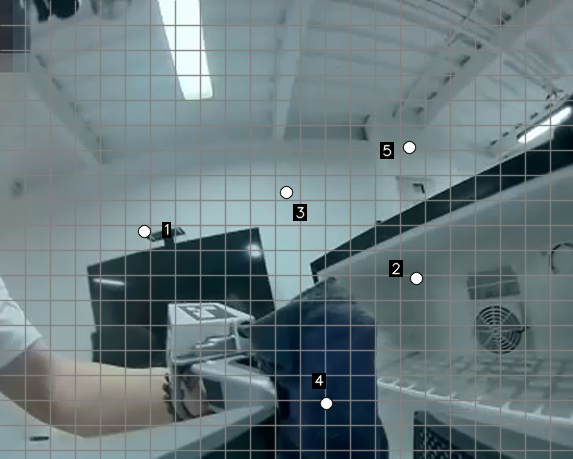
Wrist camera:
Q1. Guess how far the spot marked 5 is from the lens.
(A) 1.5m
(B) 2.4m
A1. (B) 2.4m

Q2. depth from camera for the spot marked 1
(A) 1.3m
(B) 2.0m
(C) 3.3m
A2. (B) 2.0m

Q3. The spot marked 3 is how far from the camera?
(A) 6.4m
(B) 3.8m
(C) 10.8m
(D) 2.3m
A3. (D) 2.3m

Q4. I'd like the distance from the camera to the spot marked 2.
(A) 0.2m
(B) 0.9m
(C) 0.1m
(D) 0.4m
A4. (D) 0.4m

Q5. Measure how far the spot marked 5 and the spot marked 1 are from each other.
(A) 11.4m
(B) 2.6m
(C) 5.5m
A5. (B) 2.6m

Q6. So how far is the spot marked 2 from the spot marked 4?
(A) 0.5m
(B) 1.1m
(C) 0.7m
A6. (A) 0.5m

